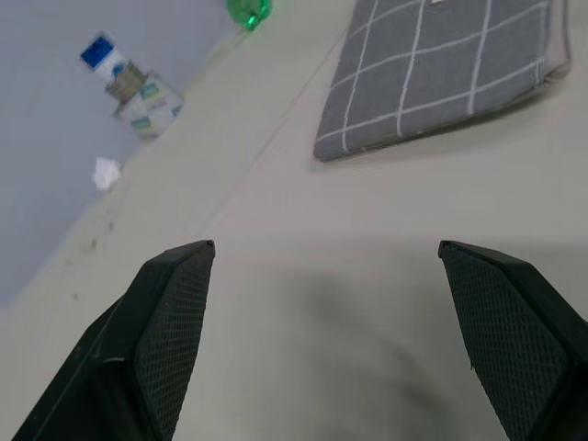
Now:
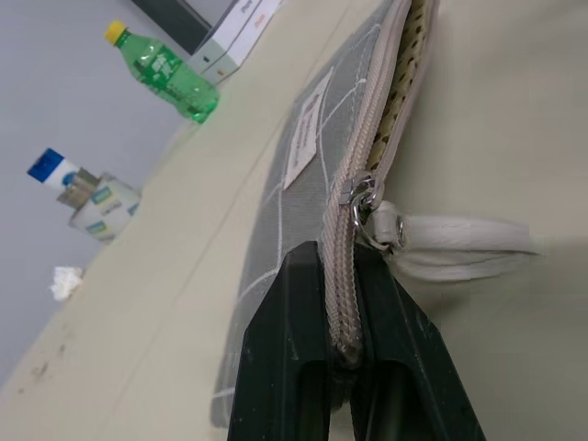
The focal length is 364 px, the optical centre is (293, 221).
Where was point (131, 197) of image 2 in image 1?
[175, 99]
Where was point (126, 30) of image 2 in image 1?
out of view
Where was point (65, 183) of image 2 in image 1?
[115, 73]
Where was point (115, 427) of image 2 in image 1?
hidden
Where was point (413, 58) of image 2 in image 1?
out of view
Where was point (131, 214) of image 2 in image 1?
[175, 115]
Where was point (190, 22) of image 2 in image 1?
out of view
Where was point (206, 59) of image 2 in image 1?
out of view
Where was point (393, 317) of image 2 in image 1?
on the gripper
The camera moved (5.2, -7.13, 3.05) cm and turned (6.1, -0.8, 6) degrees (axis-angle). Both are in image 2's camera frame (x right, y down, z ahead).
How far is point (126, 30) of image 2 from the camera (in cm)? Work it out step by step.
In image 1: out of view, so can't triangulate
Depth ≈ 44.6 cm
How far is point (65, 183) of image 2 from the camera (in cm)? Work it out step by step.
In image 1: (115, 73)
Lens distortion: small
With the camera's turn undone = (115, 73) rotated by (-6.1, 0.8, -6) degrees = (115, 135)
Disparity in x = 115 − 65 = 50 px
Pixels from centre = 115 − 293 = -178 px
Depth = (focal length × move right − pixels from centre × move ahead) / disparity = (364 × 5.2 − (-178) × 3.05) / 50 = (1892.8 − (-542.9)) / 50 = 2435.7 / 50 = 48.7 cm
